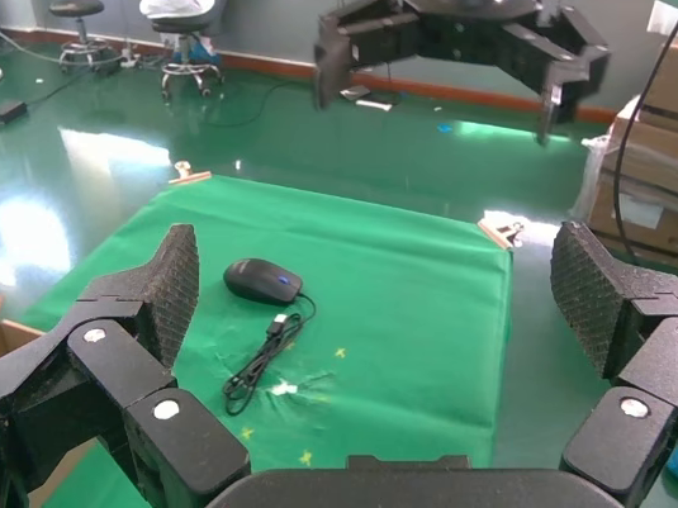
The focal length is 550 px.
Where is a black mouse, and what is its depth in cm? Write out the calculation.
Pixel: (262, 279)
Edge pixels: (225, 271), (301, 290)
Size in pixels = √((301 - 225)² + (290 - 271)²) = 78 px
Actual size ≈ 10.8 cm
Distance = focal length × actual size / size in pixels = 550 × 10.8 / 78 = 76.2 cm
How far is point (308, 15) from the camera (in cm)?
333.5
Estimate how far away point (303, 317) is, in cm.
72.1
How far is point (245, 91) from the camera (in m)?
3.345
